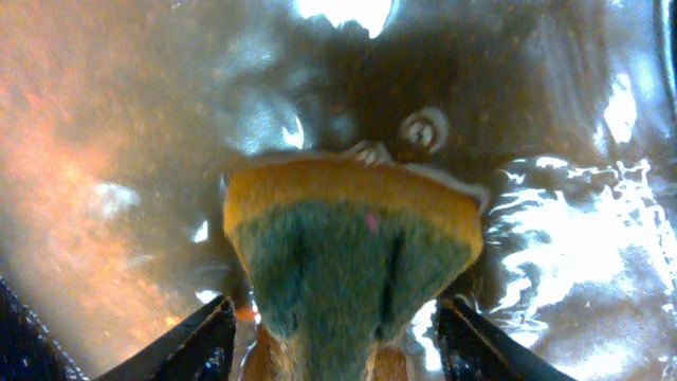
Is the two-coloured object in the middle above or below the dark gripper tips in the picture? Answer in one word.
Above
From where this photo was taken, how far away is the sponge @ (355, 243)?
Roughly 72 millimetres from the viewpoint.
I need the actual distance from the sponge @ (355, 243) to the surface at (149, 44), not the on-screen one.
Approximately 63 millimetres.
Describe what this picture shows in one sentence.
A green and orange-yellow sponge is in front of a shiny, wet-looking metallic surface, with the dark tips of a gripper at the bottom of the view.
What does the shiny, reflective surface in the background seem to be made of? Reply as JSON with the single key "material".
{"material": "metal"}
